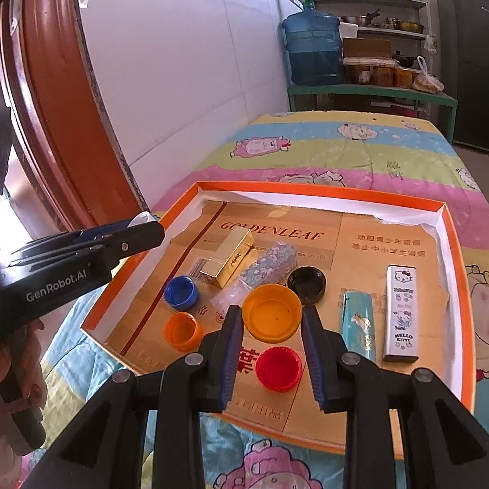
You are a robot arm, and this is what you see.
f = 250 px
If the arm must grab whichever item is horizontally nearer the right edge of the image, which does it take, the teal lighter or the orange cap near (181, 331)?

the teal lighter

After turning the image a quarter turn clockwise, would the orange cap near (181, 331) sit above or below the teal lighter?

above

